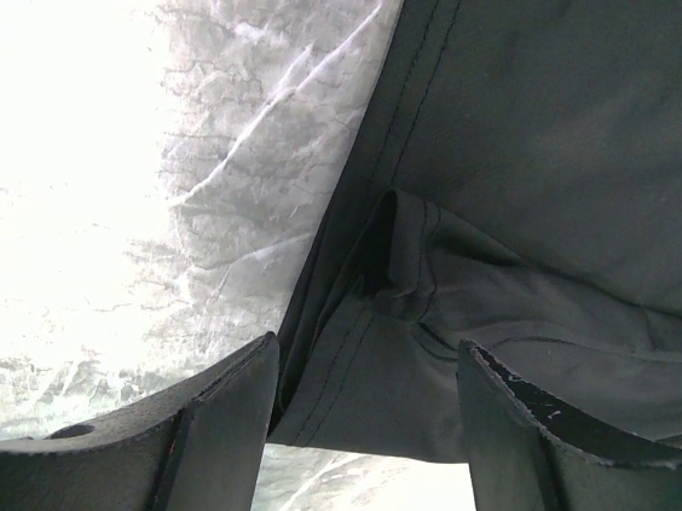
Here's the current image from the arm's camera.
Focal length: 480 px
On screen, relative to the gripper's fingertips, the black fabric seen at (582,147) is higher.
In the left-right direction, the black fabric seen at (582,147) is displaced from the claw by 8 centimetres to the right.
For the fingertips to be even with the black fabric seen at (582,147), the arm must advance 7 centimetres.
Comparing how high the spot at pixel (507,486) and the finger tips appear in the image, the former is lower.
